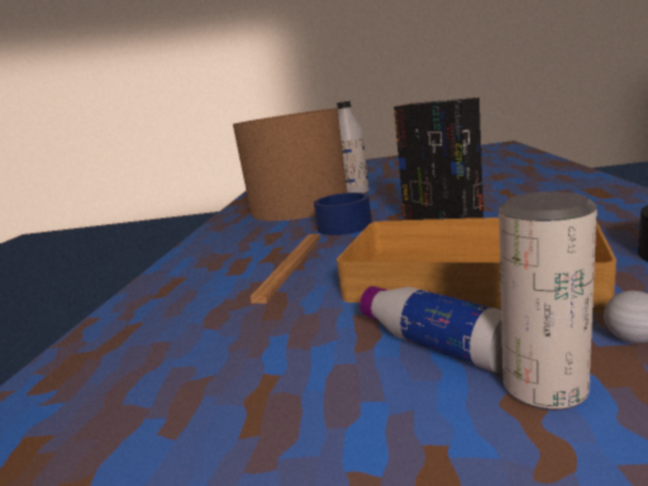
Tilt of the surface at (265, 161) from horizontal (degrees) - 89°
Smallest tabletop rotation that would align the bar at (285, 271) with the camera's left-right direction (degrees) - 75°
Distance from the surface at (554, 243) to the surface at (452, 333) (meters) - 0.114 m
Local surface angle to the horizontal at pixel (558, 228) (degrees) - 90°
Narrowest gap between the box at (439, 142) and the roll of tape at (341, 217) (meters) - 0.054 m
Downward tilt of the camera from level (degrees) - 18°
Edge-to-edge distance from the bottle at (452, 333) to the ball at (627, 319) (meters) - 0.068 m
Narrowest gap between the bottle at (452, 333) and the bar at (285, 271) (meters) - 0.136 m
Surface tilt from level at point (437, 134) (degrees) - 90°
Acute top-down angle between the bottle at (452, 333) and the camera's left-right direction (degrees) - 48°
